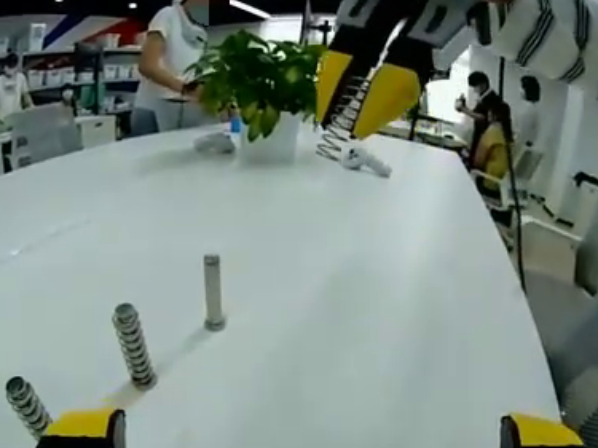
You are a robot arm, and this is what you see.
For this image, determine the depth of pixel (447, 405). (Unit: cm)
The camera sees pixel (447, 405) at a depth of 18.2 cm.

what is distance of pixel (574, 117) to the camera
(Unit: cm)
From the lens, pixel (574, 117) is about 307.6 cm away.

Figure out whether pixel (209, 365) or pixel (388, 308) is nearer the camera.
Between pixel (388, 308) and pixel (209, 365), the lens is nearest to pixel (209, 365).

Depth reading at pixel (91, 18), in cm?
The depth at pixel (91, 18) is 434.9 cm.

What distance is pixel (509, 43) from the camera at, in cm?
Measured from the camera, pixel (509, 43) is 22.4 cm away.

